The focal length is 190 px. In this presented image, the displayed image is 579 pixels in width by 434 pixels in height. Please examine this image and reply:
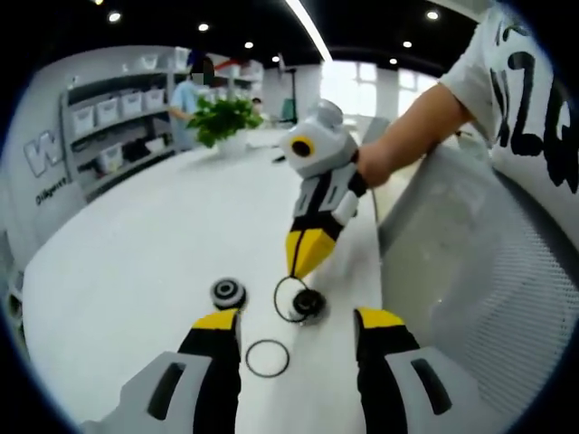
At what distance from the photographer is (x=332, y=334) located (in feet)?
0.573

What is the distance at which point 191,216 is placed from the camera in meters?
0.390

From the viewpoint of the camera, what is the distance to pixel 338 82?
3860 mm

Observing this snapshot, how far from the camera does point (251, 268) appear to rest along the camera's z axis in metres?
0.263

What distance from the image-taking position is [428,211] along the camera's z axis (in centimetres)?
24.1

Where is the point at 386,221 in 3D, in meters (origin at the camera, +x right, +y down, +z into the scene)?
(0.178, 0.001, 0.333)

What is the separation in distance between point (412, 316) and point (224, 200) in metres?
0.451

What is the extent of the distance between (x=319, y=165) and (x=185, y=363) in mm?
218

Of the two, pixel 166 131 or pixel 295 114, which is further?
pixel 166 131

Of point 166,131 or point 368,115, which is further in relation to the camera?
point 368,115

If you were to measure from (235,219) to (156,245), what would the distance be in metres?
0.172

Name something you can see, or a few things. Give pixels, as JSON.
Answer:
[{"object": "loose ring", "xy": [267, 358]}]

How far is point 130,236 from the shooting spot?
0.326 metres

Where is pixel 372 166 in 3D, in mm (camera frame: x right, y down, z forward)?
(102, -70, 225)

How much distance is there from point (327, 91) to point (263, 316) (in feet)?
17.225

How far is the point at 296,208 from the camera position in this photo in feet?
0.760

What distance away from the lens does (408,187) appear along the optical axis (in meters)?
0.290

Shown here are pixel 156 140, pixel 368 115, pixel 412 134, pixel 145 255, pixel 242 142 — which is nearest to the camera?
pixel 412 134
